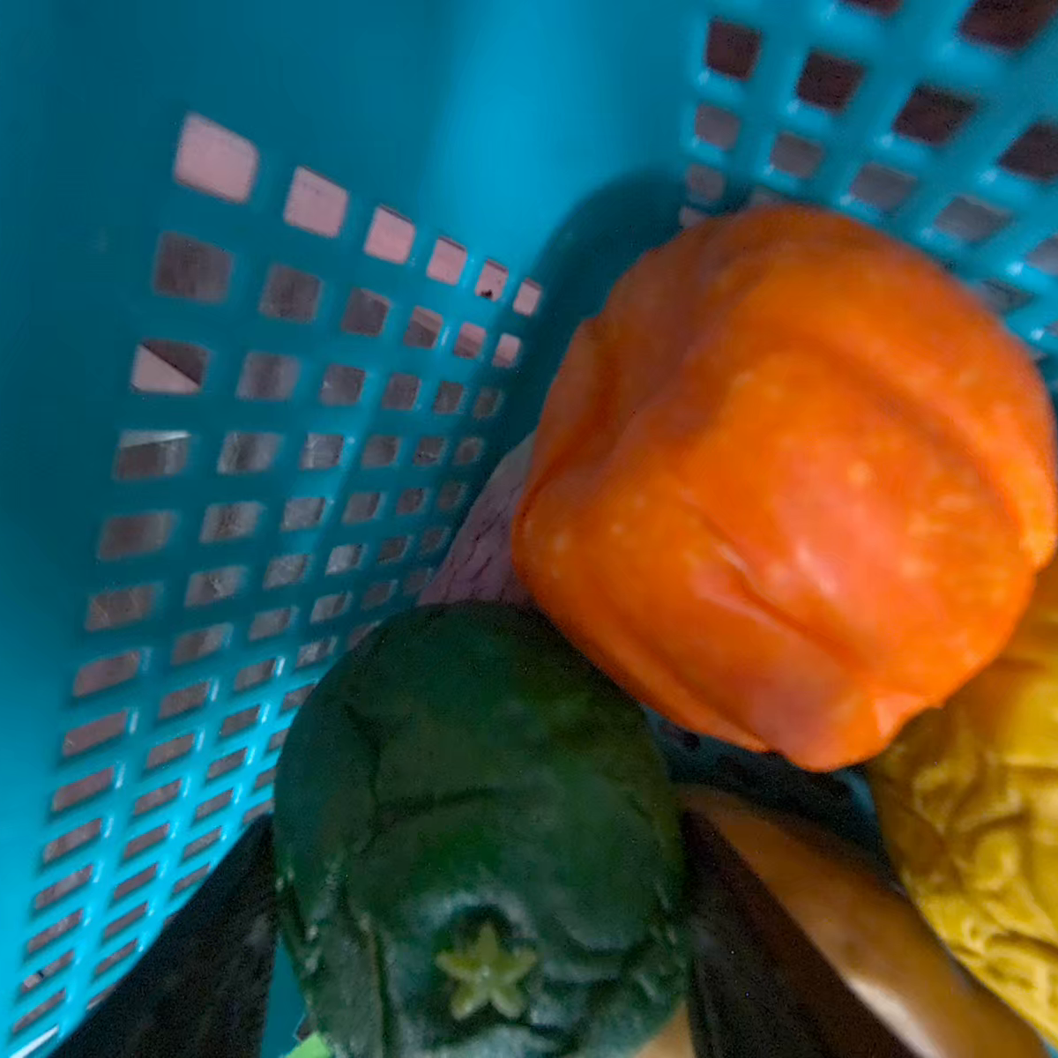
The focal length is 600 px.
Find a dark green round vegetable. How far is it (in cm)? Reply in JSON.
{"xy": [507, 887], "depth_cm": 6.7}
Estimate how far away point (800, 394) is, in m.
0.062
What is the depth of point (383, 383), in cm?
9.7
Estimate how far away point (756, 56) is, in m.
0.075
